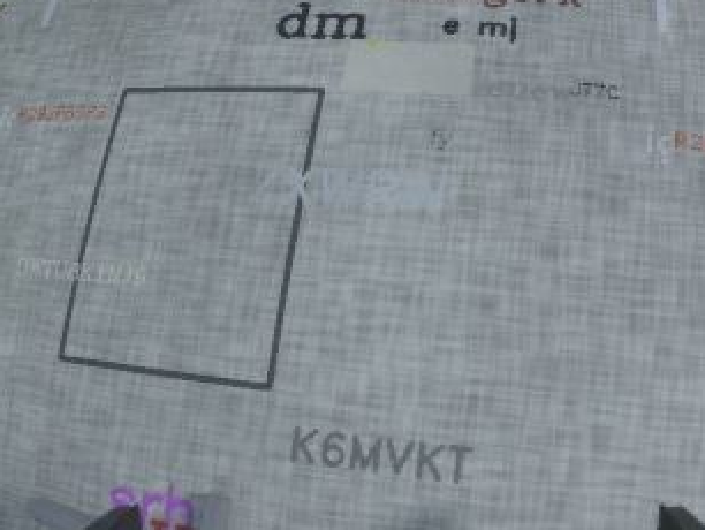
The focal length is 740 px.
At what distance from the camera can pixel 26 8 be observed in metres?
0.250

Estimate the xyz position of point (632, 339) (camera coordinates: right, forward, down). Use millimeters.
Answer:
(69, 172, 18)

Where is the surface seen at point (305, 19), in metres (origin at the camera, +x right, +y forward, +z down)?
(-0.016, 0.219, -0.075)

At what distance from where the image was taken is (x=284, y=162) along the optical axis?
0.676ft

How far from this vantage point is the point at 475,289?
7.26 inches

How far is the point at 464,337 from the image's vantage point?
181 millimetres

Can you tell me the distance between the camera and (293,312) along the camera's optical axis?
0.193 metres

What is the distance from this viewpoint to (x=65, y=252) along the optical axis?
0.701 feet

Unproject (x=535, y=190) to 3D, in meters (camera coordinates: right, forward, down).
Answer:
(0.048, 0.189, -0.020)

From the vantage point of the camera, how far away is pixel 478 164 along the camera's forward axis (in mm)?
194

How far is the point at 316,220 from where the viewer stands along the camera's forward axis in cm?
19.9

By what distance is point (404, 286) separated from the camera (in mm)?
188
